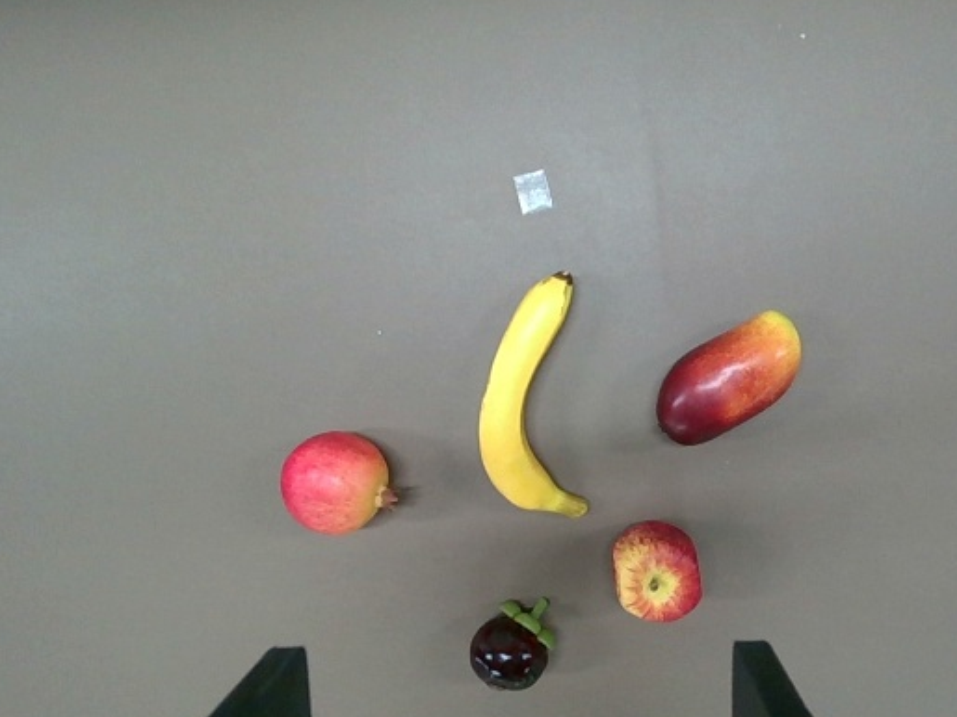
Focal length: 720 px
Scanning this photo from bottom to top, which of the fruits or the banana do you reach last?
The banana.
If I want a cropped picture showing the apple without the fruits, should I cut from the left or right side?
Left.
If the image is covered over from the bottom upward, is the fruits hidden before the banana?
Yes.
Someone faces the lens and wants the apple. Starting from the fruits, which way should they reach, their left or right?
Left.
